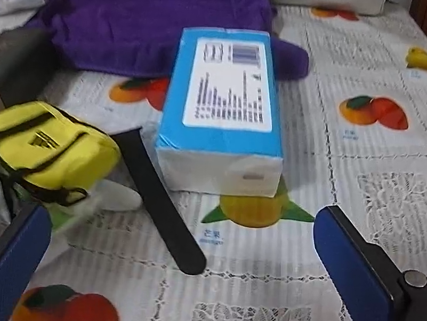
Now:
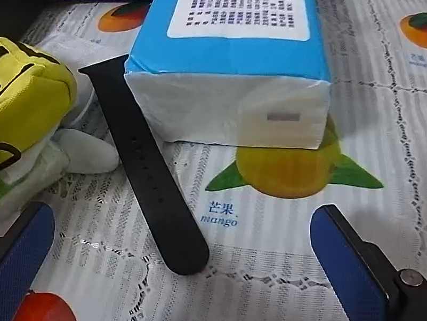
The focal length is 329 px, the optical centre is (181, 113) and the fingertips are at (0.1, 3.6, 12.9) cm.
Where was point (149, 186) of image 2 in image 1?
[165, 219]
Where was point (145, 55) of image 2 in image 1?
[170, 136]
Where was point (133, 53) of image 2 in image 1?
[160, 133]
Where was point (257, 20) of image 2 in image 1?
[239, 116]
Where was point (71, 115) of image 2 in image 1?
[108, 170]
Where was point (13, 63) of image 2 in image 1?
[62, 127]
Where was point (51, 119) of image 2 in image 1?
[102, 173]
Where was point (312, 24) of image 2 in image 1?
[274, 121]
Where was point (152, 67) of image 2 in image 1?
[175, 145]
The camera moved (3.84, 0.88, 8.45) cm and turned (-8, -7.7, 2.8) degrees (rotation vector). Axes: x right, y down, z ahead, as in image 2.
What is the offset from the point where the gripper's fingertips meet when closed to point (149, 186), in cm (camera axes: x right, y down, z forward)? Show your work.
Match in image 1: (165, 219)
Lens distortion: small
Corrected for the turn = (165, 219) rotated by (8, 7.7, -2.8) degrees = (213, 170)
Shift in x = 213 - 149 = 64 px
Pixels from centre = 213 - 181 = 32 px
Depth = (focal length × move right - pixels from centre × move ahead) / shift = (329 × 3.84 - 32 × 8.45) / 64 = (1263.36 - 270.4) / 64 = 992.96 / 64 = 15.5 cm
Right of the camera = (x - centre x) × depth / focal length = (149 - 181) × 15.5 / 329 = -1.5 cm
Down from the camera = (y - centre y) × depth / focal length = (186 - 113) × 15.5 / 329 = 3.4 cm
Offset = (right, down, depth) - fingertips = (-1.5, 3.4, 15.5) - (0.1, 3.6, 12.9) = (-1.6, -0.2, 2.6) cm
Between the fingers? no
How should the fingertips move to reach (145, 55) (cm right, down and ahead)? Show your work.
Match in image 1: (170, 136)
Lens distortion: small
Corrected for the turn = (170, 136) rotated by (8, 7.7, -2.8) degrees = (214, 89)
Shift in x = 214 - 145 = 69 px
Pixels from centre = 214 - 181 = 33 px
Depth = (focal length × move right - pixels from centre × move ahead) / shift = (329 × 3.84 - 33 × 8.45) / 69 = (1263.36 - 278.85) / 69 = 984.51 / 69 = 14.3 cm
Right of the camera = (x - centre x) × depth / focal length = (145 - 181) × 14.3 / 329 = -1.6 cm
Down from the camera = (y - centre y) × depth / focal length = (55 - 113) × 14.3 / 329 = -2.5 cm
Offset = (right, down, depth) - fingertips = (-1.6, -2.5, 14.3) - (0.1, 3.6, 12.9) = (-1.7, -6.1, 1.4) cm
Between the fingers? no
